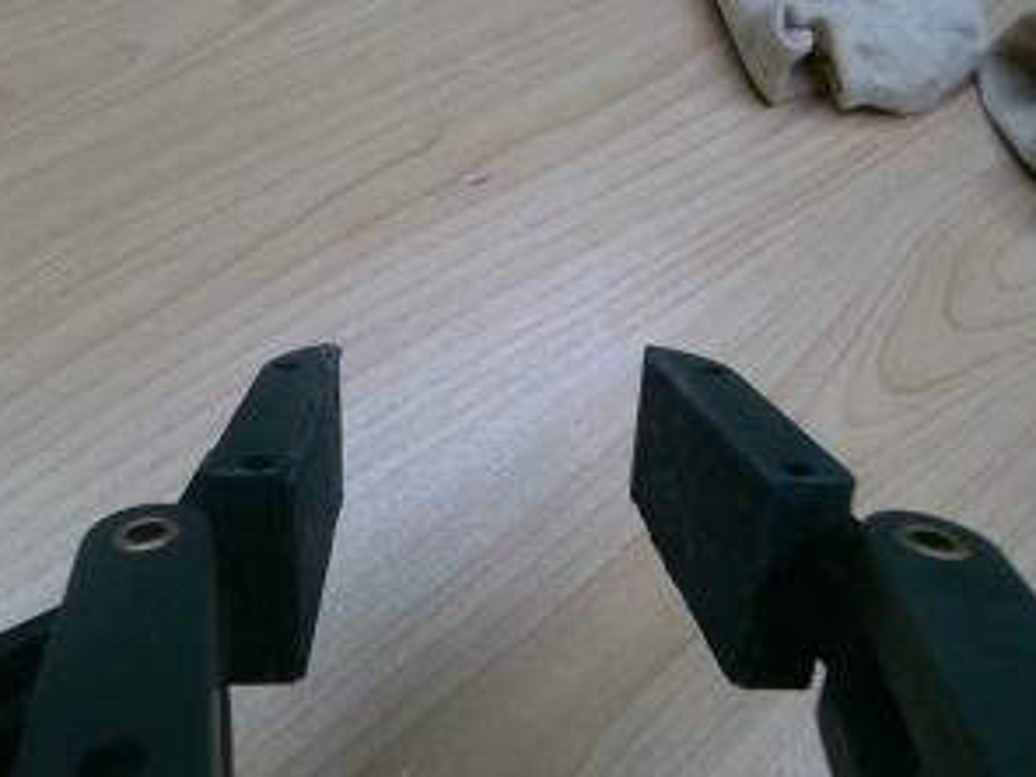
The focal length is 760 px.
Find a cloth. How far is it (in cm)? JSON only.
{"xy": [852, 15], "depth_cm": 23.1}
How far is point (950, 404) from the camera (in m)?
0.17
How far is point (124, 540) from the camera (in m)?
0.07
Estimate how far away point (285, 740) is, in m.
0.13
